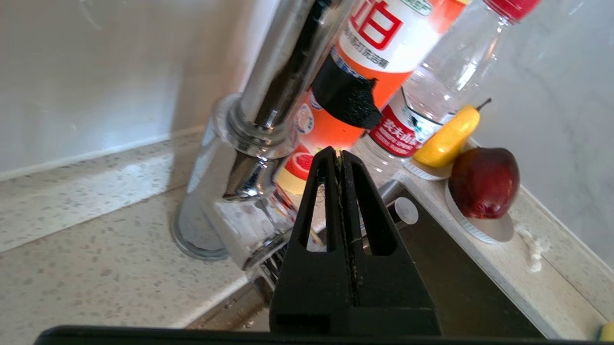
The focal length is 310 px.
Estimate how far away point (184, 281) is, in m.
0.196
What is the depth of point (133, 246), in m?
0.195
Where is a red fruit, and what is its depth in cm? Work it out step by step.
Pixel: (485, 178)
Endpoints: (484, 148), (484, 218)
Size in the image = 218 − 148 = 70 px
True size ≈ 8.3 cm
Depth = focal length × true size / size in the image = 310 × 8.3 / 70 = 36.8 cm
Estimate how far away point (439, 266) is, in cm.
39.3
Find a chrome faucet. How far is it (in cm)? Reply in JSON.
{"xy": [233, 222], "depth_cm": 16.1}
